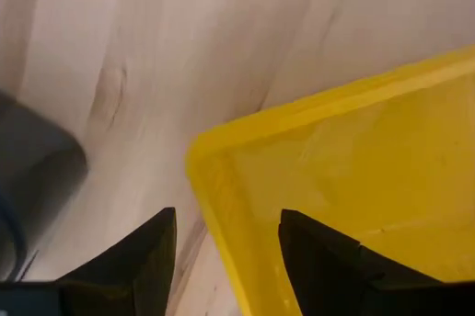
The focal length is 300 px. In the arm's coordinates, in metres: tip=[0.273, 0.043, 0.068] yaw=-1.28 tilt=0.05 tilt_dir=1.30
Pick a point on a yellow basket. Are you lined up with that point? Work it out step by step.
Yellow basket: at (371, 193)
Going straight down, the gripper lands at: (225, 159)
Error right in the picture ≈ 0.091 m
Error up in the picture ≈ -0.022 m
Picture right, in the arm's axes = (cos(yaw), sin(yaw)) = (cos(-1.28), sin(-1.28)) = (0.287, -0.958)
Picture up, in the arm's axes = (-sin(yaw), cos(yaw)) = (0.958, 0.287)
Move = error right × picture right + error up × picture up = 0.091 × (0.287, -0.958) + (-0.022) × (0.958, 0.287) = (0.005, -0.093) m
Target = tip + move = (0.273, 0.043) + (0.005, -0.093) = (0.278, -0.050) m
Distance to move = √(0.005² + (-0.093)²) = 0.093 m
Lined up (within 0.02 m)? 0.093 ≥ 0.02, so no
